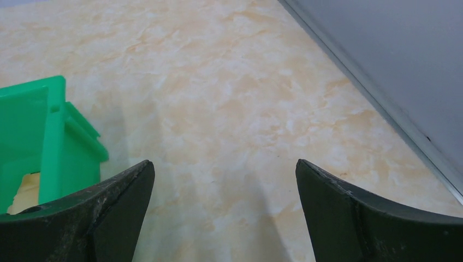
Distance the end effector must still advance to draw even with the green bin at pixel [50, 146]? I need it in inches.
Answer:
0.3 inches
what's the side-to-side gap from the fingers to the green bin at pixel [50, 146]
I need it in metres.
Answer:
left: 0.110 metres
